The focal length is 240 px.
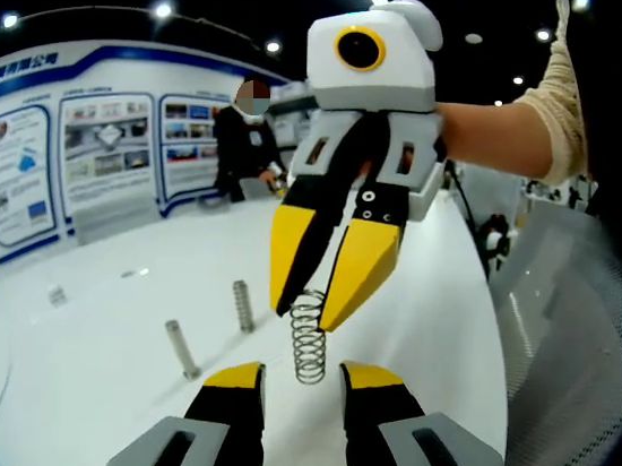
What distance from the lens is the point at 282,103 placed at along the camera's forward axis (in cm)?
252.3

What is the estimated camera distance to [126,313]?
24.8cm

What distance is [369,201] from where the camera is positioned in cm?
10.0

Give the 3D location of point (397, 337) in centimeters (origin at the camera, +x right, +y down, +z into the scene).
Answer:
(9.0, 10.5, 21.8)

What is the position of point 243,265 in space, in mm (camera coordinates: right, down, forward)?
(-123, 58, 423)

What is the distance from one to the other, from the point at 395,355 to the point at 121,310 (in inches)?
14.14

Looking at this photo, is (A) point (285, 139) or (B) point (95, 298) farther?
(A) point (285, 139)

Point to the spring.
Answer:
[308, 339]

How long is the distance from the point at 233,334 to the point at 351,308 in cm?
19.1

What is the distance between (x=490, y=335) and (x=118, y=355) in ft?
1.347

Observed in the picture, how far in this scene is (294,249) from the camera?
0.328 ft

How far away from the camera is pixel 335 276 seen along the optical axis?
0.090m

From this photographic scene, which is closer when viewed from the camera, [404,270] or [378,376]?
[378,376]

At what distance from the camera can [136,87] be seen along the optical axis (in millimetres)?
1455

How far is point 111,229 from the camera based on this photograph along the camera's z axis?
759mm

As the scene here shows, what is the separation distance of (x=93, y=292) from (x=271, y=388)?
1.282ft

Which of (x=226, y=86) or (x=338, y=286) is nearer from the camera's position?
(x=338, y=286)

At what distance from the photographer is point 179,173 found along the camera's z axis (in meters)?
2.052
